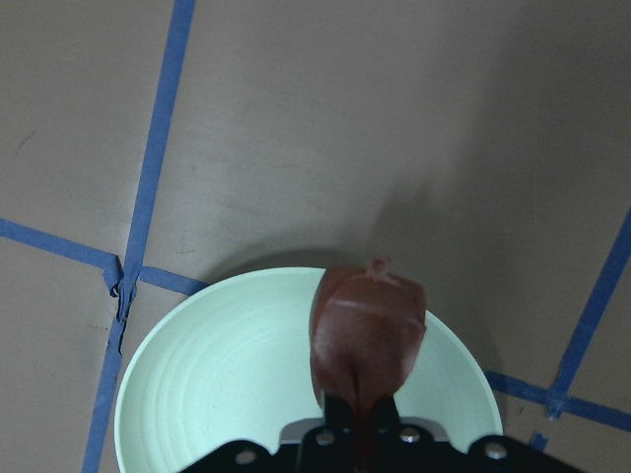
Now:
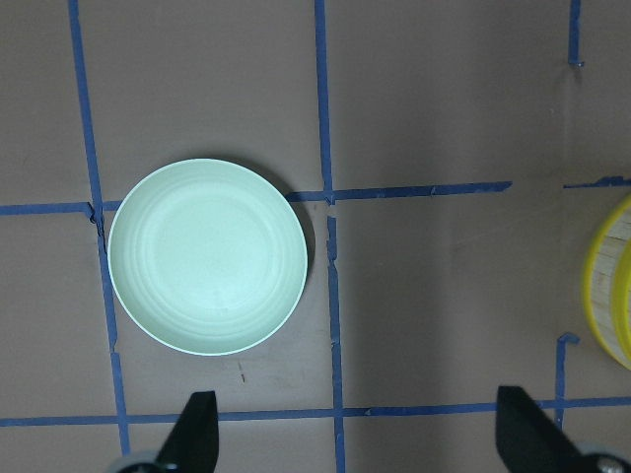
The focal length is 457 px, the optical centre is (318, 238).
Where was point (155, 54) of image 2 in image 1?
[341, 31]
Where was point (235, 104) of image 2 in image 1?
[456, 183]
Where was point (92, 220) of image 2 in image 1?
[114, 290]
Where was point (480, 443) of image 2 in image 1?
out of view
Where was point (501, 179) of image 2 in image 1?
out of view
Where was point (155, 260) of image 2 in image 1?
[202, 399]
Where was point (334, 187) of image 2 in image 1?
[571, 391]
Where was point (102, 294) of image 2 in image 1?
[91, 410]
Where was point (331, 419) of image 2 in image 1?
out of view
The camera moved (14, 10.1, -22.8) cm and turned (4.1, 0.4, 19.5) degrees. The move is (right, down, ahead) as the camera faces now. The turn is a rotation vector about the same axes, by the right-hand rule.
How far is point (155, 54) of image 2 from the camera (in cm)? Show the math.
Match in image 1: (341, 31)
Lens distortion: small
Corrected for the turn = (341, 31) rotated by (-4.1, -0.4, -19.5) degrees = (274, 73)
Parallax in x = 274 - 155 = 119 px
Pixels from centre = 274 - 318 = -44 px
Depth = (focal length × move right - pixels from centre × move ahead) / parallax = (457 × 14 - (-44) × (-22.8)) / 119 = (6398 - 1003.2) / 119 = 5394.8 / 119 = 45.3 cm
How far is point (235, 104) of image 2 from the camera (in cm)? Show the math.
Match in image 1: (456, 183)
Lens distortion: small
Corrected for the turn = (456, 183) rotated by (-4.1, -0.4, -19.5) degrees = (431, 174)
Parallax in x = 431 - 235 = 196 px
Pixels from centre = 431 - 318 = 113 px
Depth = (focal length × move right - pixels from centre × move ahead) / parallax = (457 × 14 - 113 × (-22.8)) / 196 = (6398 - (-2576.4)) / 196 = 8974.4 / 196 = 45.8 cm
